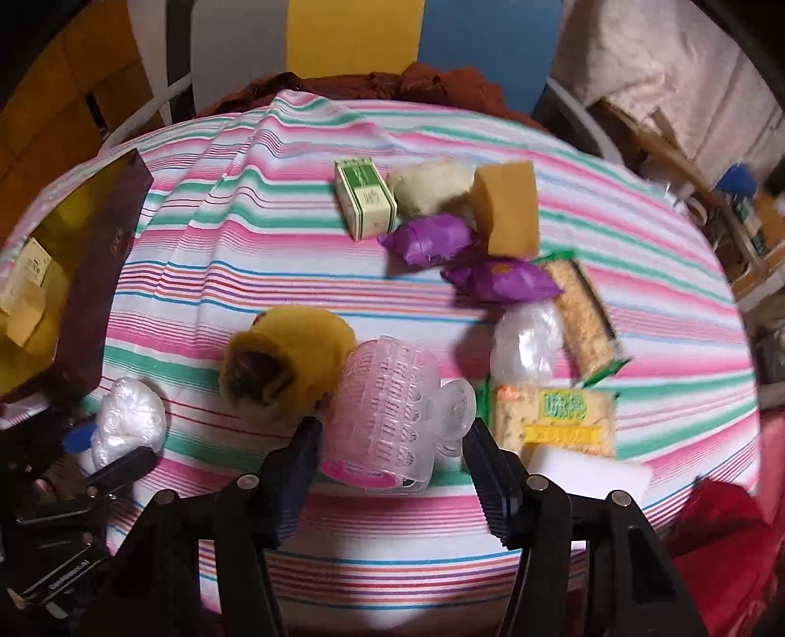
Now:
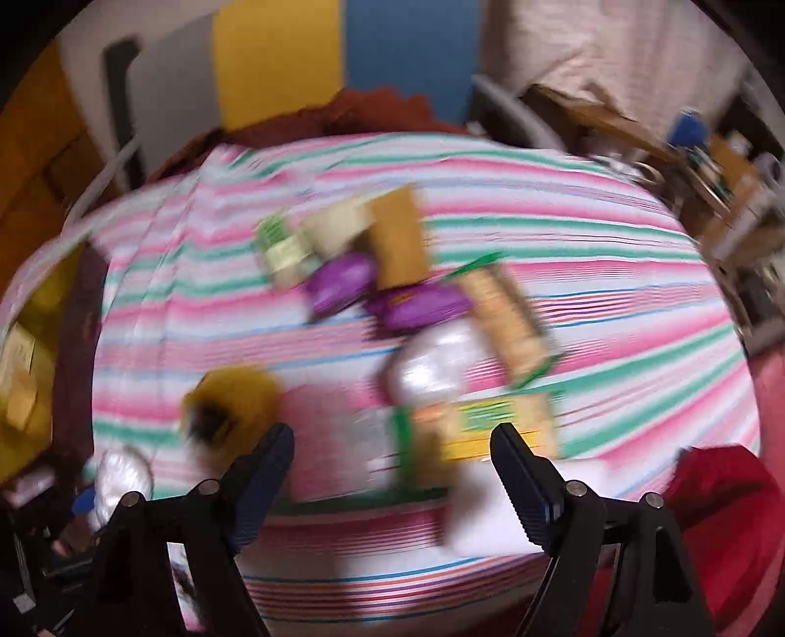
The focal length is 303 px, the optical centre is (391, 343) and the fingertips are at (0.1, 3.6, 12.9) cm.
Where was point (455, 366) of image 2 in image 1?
[550, 348]
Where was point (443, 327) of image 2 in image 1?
[539, 307]
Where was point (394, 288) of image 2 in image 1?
[494, 258]
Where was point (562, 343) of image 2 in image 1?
[626, 350]
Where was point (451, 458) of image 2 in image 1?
[529, 442]
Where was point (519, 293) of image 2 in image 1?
[596, 293]
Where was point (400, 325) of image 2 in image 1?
[498, 295]
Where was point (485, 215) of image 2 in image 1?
[560, 212]
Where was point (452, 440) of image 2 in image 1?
[534, 423]
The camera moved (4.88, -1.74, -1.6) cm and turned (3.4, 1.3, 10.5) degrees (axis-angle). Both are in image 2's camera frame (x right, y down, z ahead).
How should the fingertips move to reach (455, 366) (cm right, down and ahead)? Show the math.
In image 1: (550, 348)
Lens distortion: too large to triangulate
Depth ~ 19.4 cm
Right of the camera = (x - centre x) * depth / focal length = (455 - 391) * 19.4 / 303 = 4.1 cm
Down from the camera = (y - centre y) * depth / focal length = (366 - 343) * 19.4 / 303 = 1.5 cm
Offset = (right, down, depth) - fingertips = (4.1, 1.5, 19.4) - (0.1, 3.6, 12.9) = (4.0, -2.1, 6.5) cm
Is that point where the fingertips would close? no
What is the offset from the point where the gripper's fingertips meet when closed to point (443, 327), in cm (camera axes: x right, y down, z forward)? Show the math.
In image 1: (539, 307)
Lens distortion: too large to triangulate
Depth ~ 20.0 cm
Right of the camera = (x - centre x) * depth / focal length = (443 - 391) * 20.0 / 303 = 3.4 cm
Down from the camera = (y - centre y) * depth / focal length = (327 - 343) * 20.0 / 303 = -1.1 cm
Offset = (right, down, depth) - fingertips = (3.4, -1.1, 20.0) - (0.1, 3.6, 12.9) = (3.3, -4.7, 7.1) cm
Is that point where the fingertips would close? no
